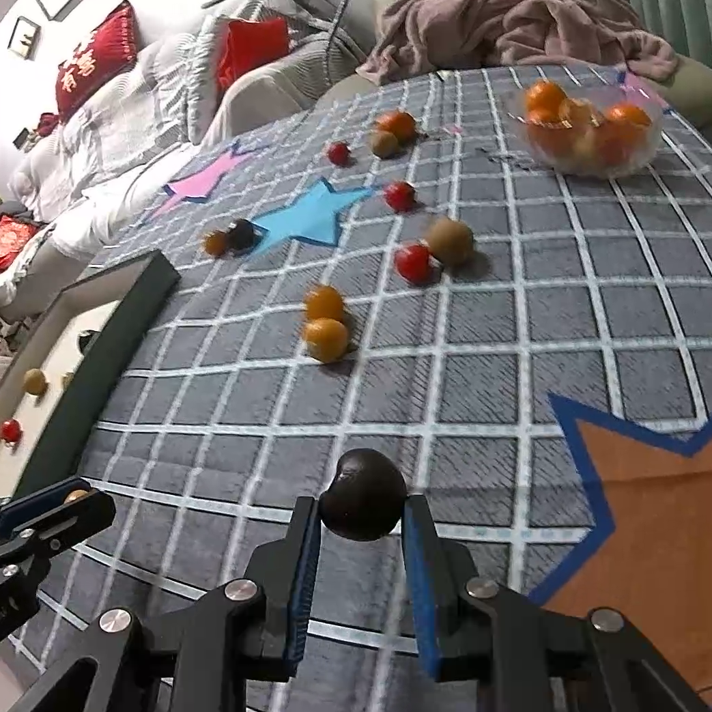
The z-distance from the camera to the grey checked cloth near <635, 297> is 17 cm.
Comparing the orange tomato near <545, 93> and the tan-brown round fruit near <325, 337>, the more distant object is the orange tomato.
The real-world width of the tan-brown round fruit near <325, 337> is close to 2 cm.
